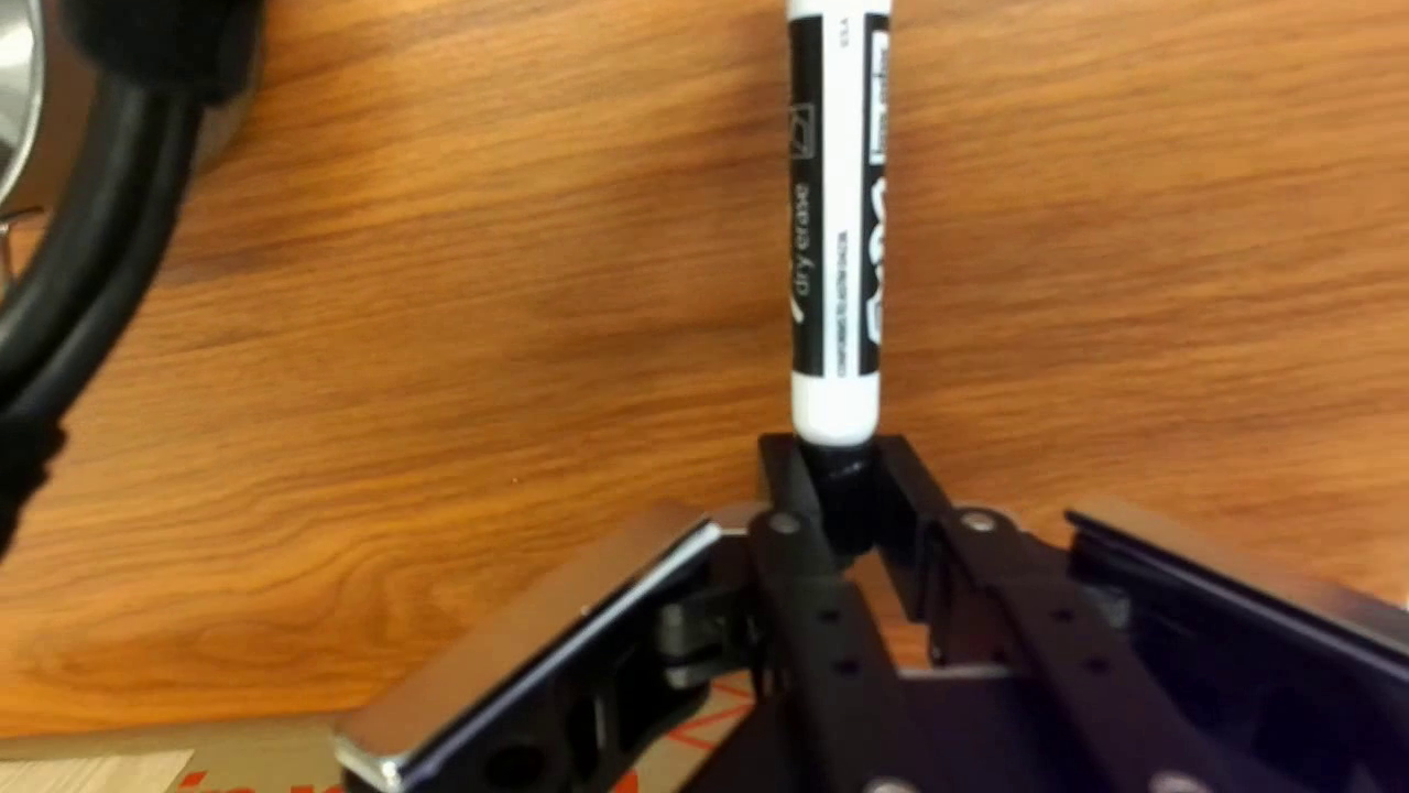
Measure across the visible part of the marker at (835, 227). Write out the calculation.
Actual size ≈ 1.7 cm
Edges: (790, 227), (885, 227)
Size in the image = 885 - 790 = 95 px
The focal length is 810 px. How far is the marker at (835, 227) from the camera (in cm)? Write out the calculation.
Distance = focal length * actual size / size in the image = 810 * 1.7 / 95 = 14.5 cm
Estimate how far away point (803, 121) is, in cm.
14.0
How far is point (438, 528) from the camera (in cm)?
23.7
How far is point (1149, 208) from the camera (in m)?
0.183
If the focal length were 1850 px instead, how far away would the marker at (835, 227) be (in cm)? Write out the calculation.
Distance = focal length * actual size / size in the image = 1850 * 1.7 / 95 = 33.1 cm
